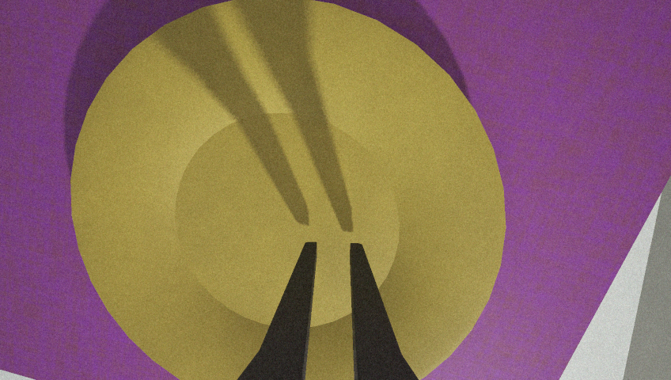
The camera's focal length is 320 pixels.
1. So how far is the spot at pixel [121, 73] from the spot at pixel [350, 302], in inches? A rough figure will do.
5 in
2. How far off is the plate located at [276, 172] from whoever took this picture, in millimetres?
129 mm
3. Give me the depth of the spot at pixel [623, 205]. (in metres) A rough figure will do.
0.13 m
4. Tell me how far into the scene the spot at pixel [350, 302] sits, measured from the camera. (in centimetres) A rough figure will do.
14 cm
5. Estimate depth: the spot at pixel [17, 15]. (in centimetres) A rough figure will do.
13 cm
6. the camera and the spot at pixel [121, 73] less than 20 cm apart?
yep
